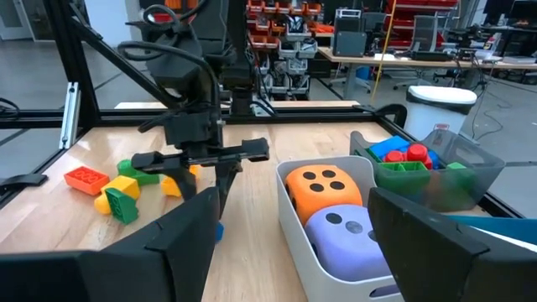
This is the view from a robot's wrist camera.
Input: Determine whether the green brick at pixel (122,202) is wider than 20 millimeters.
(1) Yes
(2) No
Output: (1)
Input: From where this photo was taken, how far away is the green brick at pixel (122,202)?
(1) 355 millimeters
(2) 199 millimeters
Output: (1)
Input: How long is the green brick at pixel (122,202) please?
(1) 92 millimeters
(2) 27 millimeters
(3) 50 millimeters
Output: (3)
